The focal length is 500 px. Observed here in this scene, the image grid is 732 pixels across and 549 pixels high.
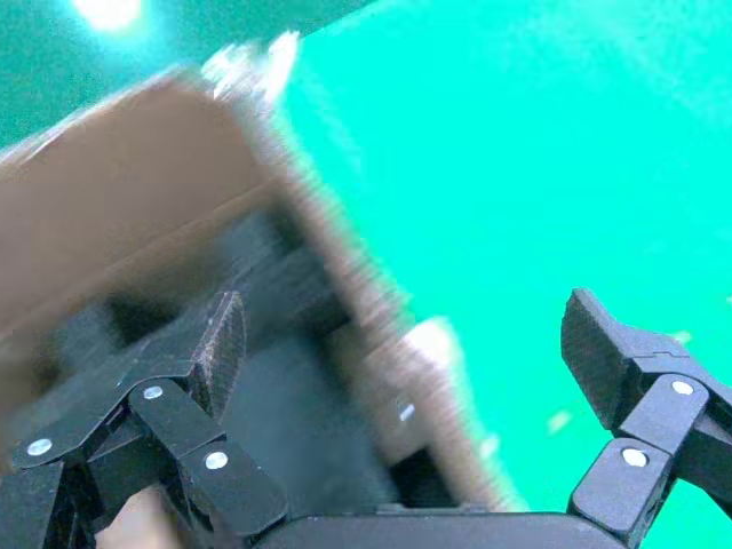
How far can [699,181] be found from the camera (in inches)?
16.09

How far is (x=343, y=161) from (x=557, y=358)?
228 mm

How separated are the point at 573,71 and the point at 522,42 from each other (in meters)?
0.049

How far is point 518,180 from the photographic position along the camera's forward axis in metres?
0.402

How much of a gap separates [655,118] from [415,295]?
0.252m

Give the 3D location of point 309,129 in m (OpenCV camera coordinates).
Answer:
(-0.045, -0.114, 0.395)

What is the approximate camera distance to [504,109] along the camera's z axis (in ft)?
1.333

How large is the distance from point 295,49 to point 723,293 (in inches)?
15.63

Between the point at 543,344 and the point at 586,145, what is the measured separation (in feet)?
0.550

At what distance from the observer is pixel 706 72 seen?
41.8 centimetres

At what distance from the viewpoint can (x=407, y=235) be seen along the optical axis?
1.287 ft

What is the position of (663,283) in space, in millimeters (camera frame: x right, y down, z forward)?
(240, 7, 397)

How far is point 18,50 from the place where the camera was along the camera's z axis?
0.388 m

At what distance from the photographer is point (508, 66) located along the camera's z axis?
1.344ft

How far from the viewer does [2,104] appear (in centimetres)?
38.2

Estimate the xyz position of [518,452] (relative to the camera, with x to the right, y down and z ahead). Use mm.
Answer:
(117, 137, 378)

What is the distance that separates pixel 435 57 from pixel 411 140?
0.073m

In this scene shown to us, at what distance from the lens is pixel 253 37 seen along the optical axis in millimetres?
398
